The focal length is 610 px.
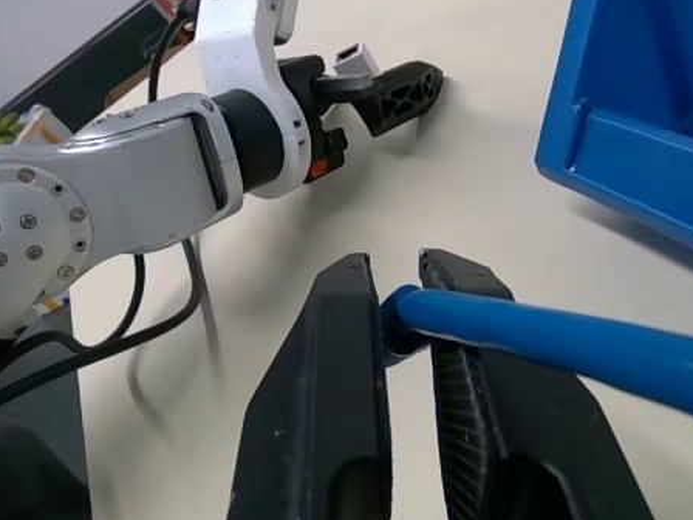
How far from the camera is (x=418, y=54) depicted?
0.367m

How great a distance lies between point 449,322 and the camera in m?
0.073

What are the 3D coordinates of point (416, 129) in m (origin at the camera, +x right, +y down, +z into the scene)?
(0.038, -0.069, 0.320)

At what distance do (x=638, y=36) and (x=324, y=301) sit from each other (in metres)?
0.167

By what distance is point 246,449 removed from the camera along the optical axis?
0.065 metres

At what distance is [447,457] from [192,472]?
0.646 feet

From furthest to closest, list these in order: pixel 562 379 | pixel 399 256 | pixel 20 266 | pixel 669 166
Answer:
pixel 399 256 → pixel 20 266 → pixel 669 166 → pixel 562 379

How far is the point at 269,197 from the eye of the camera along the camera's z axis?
0.298m

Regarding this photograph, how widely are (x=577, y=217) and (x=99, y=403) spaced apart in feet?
0.787

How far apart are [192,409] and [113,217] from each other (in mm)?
93

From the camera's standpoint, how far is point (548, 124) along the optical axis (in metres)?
0.202

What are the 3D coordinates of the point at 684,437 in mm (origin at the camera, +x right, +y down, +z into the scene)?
(90, 47, 166)

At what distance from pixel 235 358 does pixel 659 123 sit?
0.196 m

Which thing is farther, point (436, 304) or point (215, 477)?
point (215, 477)

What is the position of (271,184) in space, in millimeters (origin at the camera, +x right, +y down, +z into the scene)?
(-35, -35, 287)

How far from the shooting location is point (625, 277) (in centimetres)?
20.2

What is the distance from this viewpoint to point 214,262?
0.336 metres

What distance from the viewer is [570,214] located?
23.0 cm

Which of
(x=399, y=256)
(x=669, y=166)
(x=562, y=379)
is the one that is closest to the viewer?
(x=562, y=379)

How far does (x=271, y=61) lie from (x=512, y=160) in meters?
0.116

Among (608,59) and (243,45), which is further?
(243,45)

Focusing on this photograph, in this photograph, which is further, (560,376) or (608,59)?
(608,59)

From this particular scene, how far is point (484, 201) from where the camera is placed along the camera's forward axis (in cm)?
26.0
